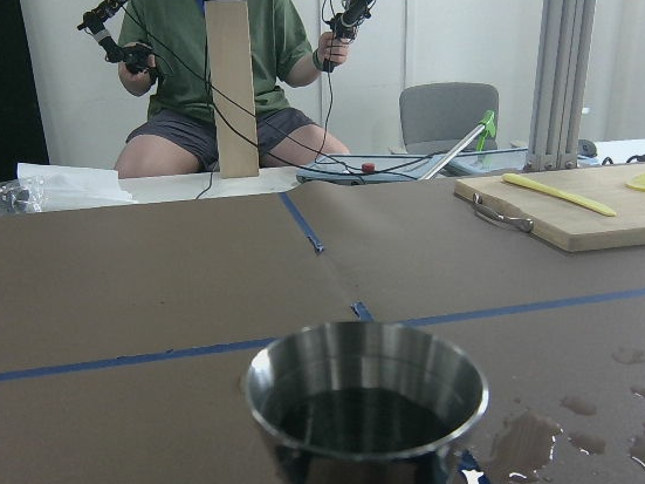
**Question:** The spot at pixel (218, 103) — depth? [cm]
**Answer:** It's roughly 125.8 cm from the lens.

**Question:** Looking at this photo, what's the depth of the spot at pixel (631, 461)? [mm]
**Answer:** Approximately 248 mm.

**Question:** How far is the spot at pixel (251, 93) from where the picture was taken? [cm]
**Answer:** Approximately 126.6 cm.

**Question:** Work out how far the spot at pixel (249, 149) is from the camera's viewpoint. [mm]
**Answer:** 1302 mm from the camera.

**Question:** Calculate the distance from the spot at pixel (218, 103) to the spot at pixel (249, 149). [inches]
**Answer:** 5.0 in

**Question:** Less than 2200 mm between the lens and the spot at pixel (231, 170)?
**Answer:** yes

